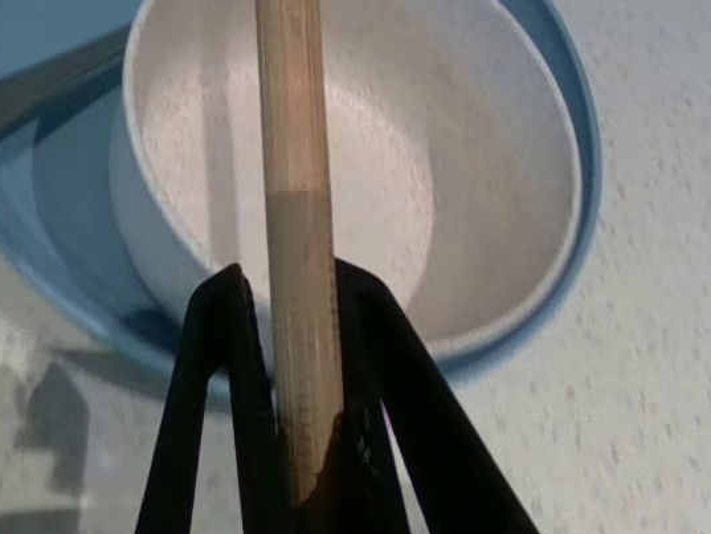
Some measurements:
Input: Out of point (x=546, y=354) and the blue plate seen at (x=1, y=12), which is closer in?
Output: blue plate seen at (x=1, y=12)
Input: Point (x=441, y=293) — depth? I need it in centimetres. Roughly is fine. Just the number.
Output: 25
Input: Estimate how far from the lens point (x=449, y=278) is. I need it in centimetres. Roughly is fine. Just the number.
Output: 25
Input: camera to the cream bowl seen at (x=426, y=115) distance pls
I need it in centimetres. Roughly is fine. Just the number.
Output: 27
Input: What's the z-distance of point (x=434, y=149) from the camera? I need it in centimetres. Roughly is fine. Just the number.
Output: 27
